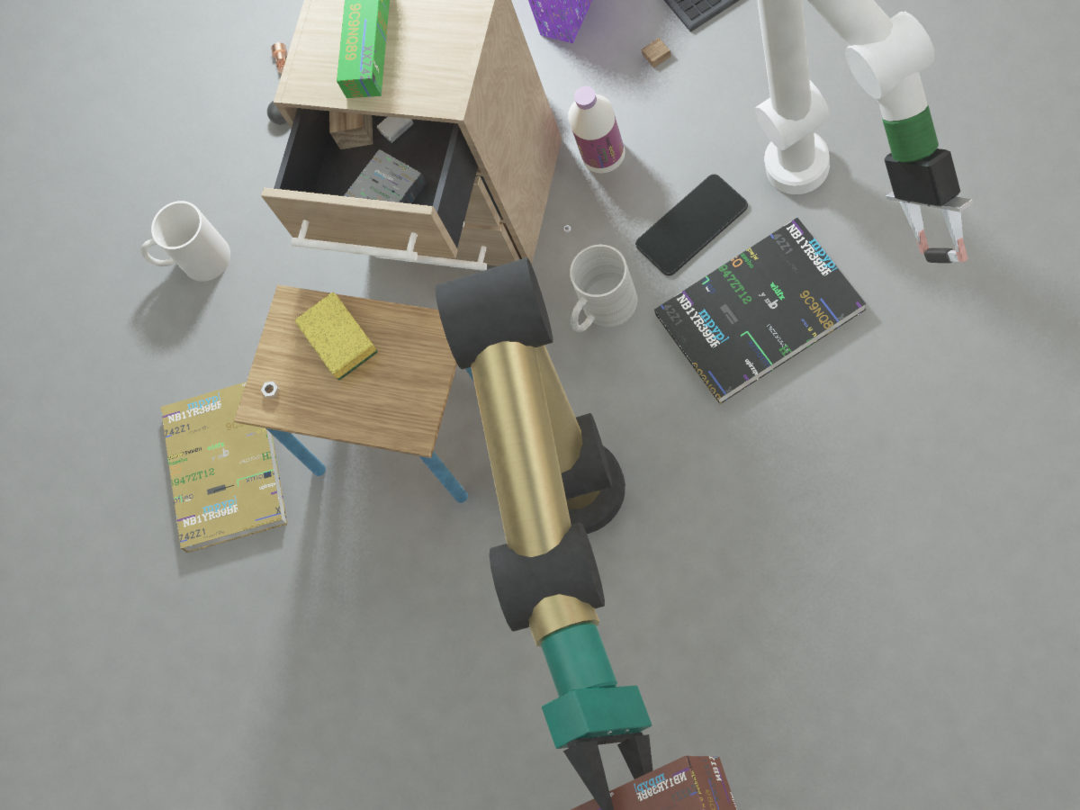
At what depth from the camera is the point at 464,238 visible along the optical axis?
2.265 m

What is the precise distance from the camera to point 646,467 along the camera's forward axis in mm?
2193

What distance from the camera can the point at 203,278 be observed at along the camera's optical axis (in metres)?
2.427

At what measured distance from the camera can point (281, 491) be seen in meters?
2.287

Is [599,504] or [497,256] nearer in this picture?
[599,504]

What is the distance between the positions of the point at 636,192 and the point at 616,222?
5.7cm

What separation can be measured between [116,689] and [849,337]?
1.134 meters

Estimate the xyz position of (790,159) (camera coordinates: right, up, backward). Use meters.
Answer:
(0.351, 0.344, -2.233)

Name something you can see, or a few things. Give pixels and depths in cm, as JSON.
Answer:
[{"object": "mug", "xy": [602, 278], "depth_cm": 230.0}, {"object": "box", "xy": [387, 181], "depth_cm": 206.3}]

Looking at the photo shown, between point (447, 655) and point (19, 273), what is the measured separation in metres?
0.952

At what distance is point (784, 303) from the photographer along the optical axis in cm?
221.4

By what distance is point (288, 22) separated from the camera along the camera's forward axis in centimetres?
257.4

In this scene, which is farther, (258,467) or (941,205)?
(258,467)

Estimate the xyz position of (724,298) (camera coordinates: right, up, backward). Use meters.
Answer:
(0.260, 0.150, -2.235)

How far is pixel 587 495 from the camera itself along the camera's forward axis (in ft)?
6.961

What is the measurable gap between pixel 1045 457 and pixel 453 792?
89.3 cm

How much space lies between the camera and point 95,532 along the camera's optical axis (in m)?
2.324
